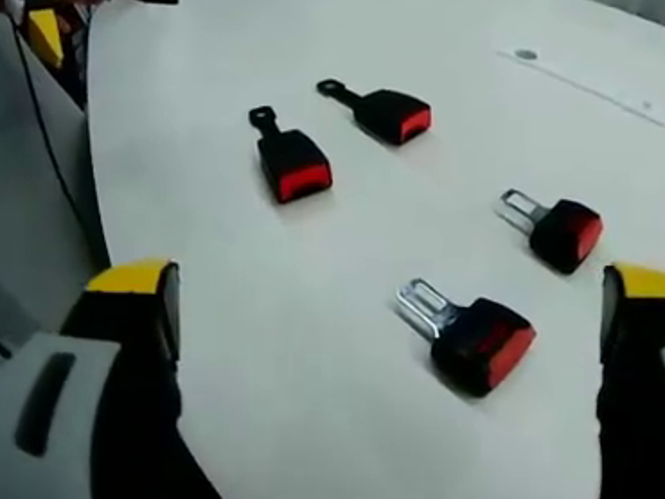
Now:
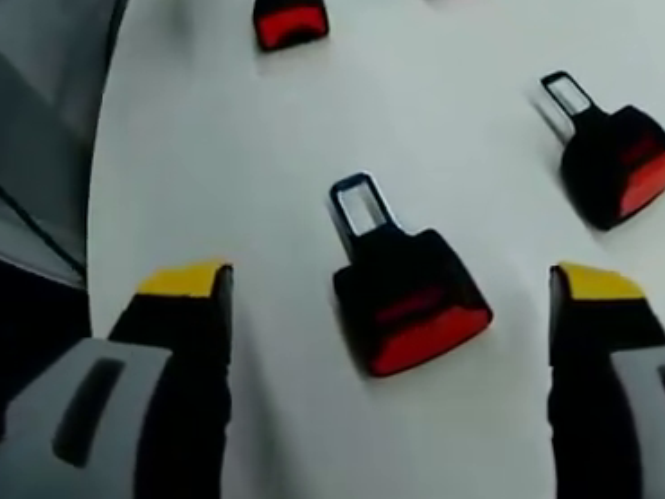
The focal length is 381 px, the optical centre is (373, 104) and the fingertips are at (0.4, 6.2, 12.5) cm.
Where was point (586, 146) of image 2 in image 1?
[542, 229]
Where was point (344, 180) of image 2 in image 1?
[407, 285]
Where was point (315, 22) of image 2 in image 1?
[323, 177]
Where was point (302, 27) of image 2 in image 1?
[313, 183]
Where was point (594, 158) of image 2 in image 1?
[550, 234]
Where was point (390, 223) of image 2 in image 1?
[449, 302]
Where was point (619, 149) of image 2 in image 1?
[566, 225]
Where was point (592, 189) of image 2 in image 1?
[555, 252]
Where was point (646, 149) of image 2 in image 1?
[579, 220]
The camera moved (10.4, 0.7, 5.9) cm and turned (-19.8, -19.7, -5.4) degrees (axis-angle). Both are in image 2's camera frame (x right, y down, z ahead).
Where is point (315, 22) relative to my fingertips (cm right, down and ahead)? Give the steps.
In image 1: (323, 177)
Lens distortion: small
With the camera's turn undone = (323, 177) rotated by (19.8, 19.7, 5.4) degrees = (456, 44)
Shift in x = 456 − 315 = 141 px
Pixels from centre = 456 − 373 = 83 px
Depth = (focal length × move right − pixels from centre × move ahead) ÷ shift = (381 × 10.4 − 83 × 5.9) ÷ 141 = (3962.4 − 489.7) ÷ 141 = 3472.7 ÷ 141 = 24.6 cm
Right of the camera ≈ -3.9 cm
Down from the camera ≈ -5.4 cm
Offset = (right, down, depth) − fingertips = (-3.9, -5.4, 24.6) − (0.4, 6.2, 12.5) = (-4.3, -11.6, 12.1) cm
Between the fingers? no
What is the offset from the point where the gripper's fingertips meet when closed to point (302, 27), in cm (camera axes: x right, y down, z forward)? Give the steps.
In image 1: (313, 183)
Lens distortion: small
With the camera's turn undone = (313, 183) rotated by (19.8, 19.7, 5.4) degrees = (446, 49)
Shift in x = 446 − 302 = 144 px
Pixels from centre = 446 − 373 = 73 px
Depth = (focal length × move right − pixels from centre × move ahead) ÷ shift = (381 × 10.4 − 73 × 5.9) ÷ 144 = (3962.4 − 430.7) ÷ 144 = 3531.7 ÷ 144 = 24.5 cm
Right of the camera ≈ -4.7 cm
Down from the camera ≈ -5.1 cm
Offset = (right, down, depth) − fingertips = (-4.7, -5.1, 24.5) − (0.4, 6.2, 12.5) = (-5.1, -11.3, 12.0) cm
Between the fingers? no
